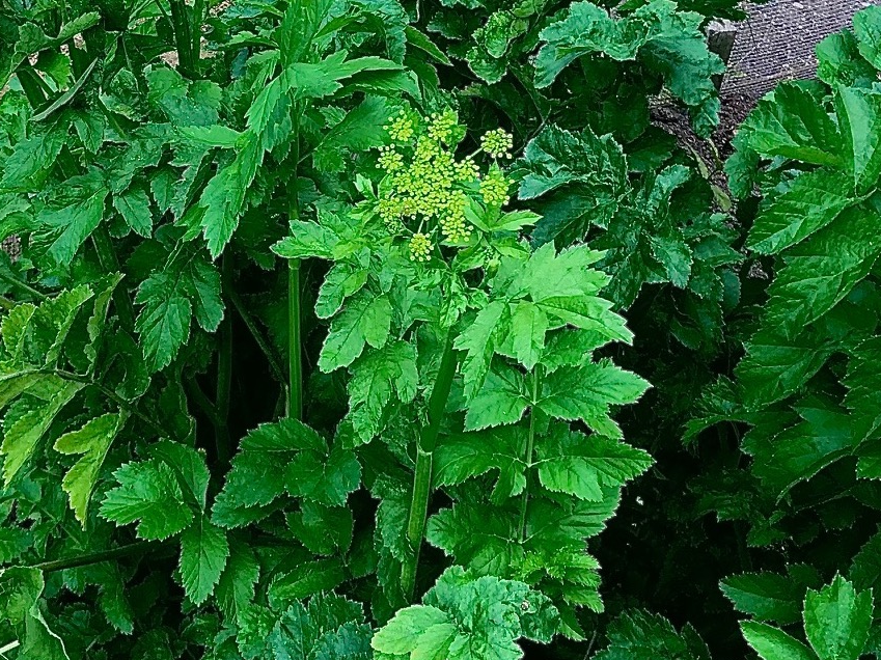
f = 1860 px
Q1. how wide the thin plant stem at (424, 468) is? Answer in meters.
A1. The thin plant stem at (424, 468) has a width of 0.01 meters.

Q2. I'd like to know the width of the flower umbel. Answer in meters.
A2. The flower umbel has a width of 0.10 meters.

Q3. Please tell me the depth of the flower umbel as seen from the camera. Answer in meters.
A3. Seen from the camera, the flower umbel lies at a depth of 1.19 meters.

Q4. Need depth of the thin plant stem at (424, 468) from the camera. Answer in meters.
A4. The distance from the camera to the thin plant stem at (424, 468) comes out to 1.37 meters.

